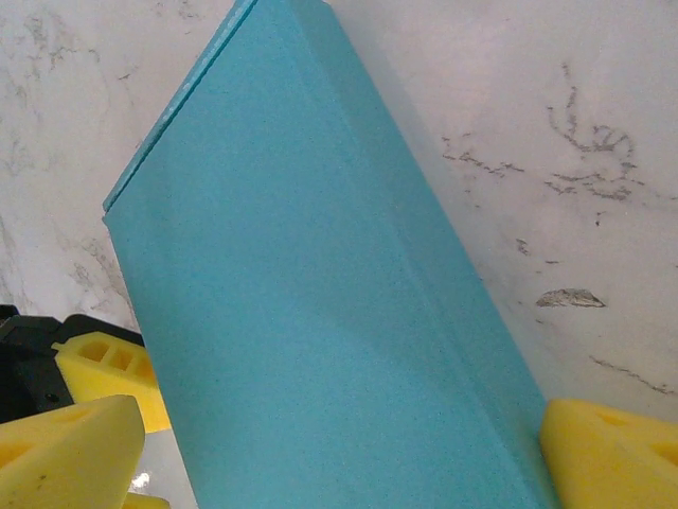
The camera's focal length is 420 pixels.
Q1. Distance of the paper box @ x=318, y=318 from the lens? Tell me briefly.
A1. I'd say 0.111 meters.

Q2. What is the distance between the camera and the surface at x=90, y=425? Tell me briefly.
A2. That's 0.077 meters.

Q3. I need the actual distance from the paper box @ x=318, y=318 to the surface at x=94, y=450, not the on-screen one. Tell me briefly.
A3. Close to 0.056 meters.

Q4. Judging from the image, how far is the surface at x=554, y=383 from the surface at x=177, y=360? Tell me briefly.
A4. 0.124 meters or so.

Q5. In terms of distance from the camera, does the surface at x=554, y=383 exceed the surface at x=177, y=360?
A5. Nope.

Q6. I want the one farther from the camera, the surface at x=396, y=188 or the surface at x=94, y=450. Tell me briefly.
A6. Farther: the surface at x=396, y=188

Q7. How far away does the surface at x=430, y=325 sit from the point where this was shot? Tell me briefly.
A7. The camera is 0.091 meters from the surface at x=430, y=325.

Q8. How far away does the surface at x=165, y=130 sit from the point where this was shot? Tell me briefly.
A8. Looks like 0.150 meters.

